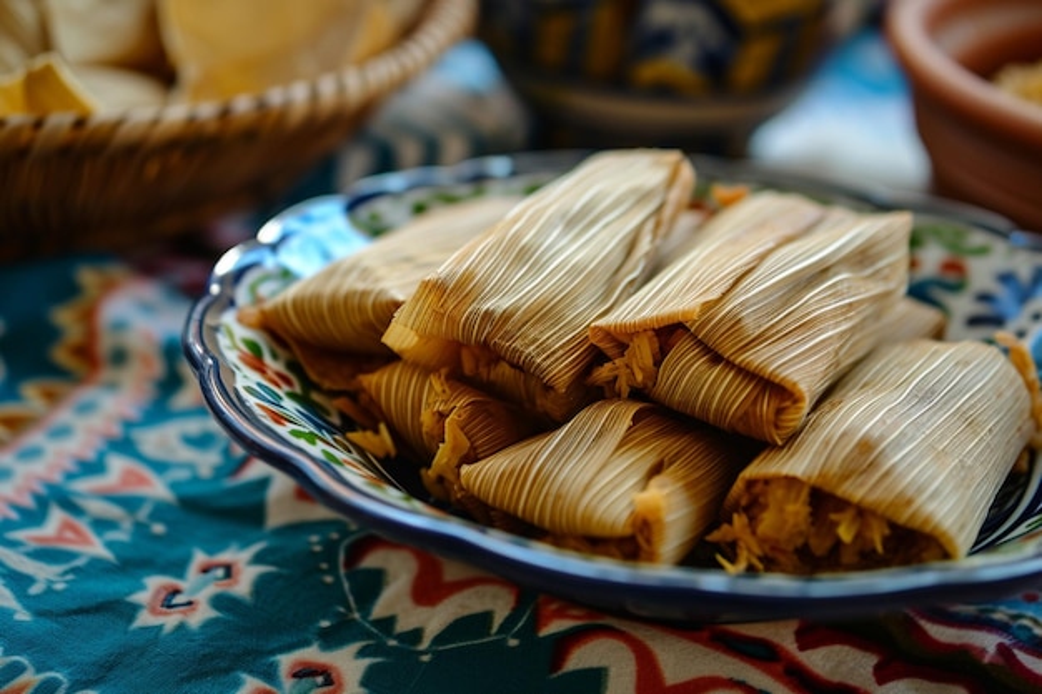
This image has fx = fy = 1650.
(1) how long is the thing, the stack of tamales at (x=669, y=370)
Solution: 9.4 in
